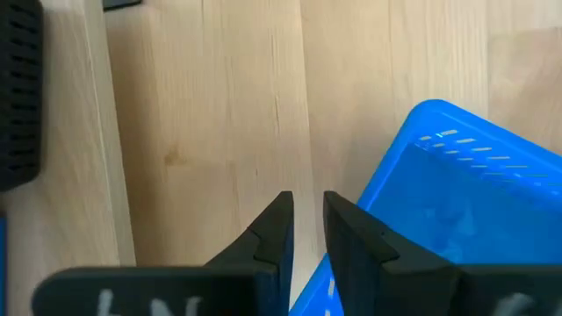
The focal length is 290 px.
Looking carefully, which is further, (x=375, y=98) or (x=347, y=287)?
(x=375, y=98)

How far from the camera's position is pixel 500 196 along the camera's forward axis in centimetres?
13.8

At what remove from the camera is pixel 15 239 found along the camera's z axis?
0.495 feet

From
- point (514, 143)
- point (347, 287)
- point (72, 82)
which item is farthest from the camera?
point (72, 82)

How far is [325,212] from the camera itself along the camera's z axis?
0.100 metres

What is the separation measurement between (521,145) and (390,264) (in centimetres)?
9.0

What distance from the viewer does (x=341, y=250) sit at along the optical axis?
0.082m

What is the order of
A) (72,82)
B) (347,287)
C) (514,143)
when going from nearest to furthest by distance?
(347,287) < (514,143) < (72,82)

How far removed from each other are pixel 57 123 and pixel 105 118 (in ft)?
0.076

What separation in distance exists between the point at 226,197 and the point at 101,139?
7.5cm

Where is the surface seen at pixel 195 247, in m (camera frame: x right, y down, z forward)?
(-0.056, 0.058, 0.184)

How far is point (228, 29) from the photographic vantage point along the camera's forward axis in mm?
165

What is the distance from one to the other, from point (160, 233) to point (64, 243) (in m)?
0.052

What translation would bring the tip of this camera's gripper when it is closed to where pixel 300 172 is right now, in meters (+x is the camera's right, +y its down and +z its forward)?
(0.001, -0.010, 0.057)

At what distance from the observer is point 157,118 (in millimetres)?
178

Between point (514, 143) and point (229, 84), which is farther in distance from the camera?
point (229, 84)

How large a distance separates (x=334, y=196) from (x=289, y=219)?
0.024 metres

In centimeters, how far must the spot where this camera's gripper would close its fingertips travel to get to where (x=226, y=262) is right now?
5.5

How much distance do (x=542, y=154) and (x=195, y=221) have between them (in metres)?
0.177

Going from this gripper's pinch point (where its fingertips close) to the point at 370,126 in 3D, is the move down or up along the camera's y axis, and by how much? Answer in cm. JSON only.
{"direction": "up", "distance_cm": 3.6}

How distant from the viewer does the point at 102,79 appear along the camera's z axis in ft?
0.453

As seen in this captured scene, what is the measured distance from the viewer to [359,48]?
15.3cm

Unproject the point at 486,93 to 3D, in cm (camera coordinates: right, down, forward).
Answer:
(10.5, -3.3, 14.4)

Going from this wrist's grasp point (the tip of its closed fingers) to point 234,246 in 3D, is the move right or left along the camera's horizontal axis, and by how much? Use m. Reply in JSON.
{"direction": "left", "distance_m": 0.022}

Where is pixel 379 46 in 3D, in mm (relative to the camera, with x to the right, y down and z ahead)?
(53, -60, 151)

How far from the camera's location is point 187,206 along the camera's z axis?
0.181 m

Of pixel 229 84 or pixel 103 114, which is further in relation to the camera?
pixel 229 84
